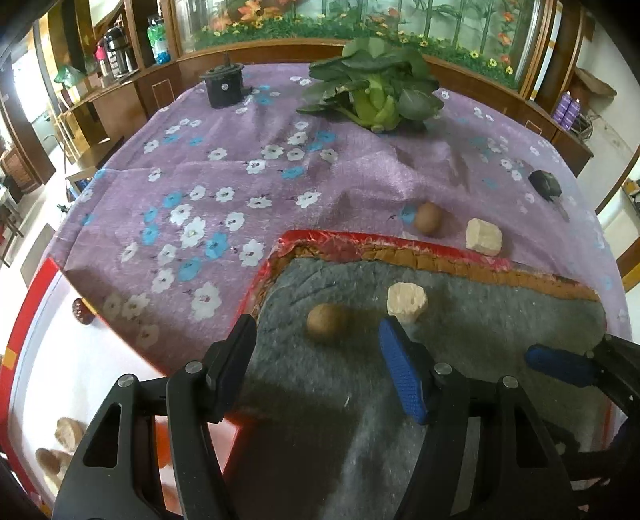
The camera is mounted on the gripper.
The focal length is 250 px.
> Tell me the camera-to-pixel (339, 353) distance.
~136 millimetres
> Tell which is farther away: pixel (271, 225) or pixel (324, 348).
pixel (271, 225)
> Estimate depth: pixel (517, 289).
~155 millimetres
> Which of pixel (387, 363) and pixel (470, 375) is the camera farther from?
pixel (470, 375)
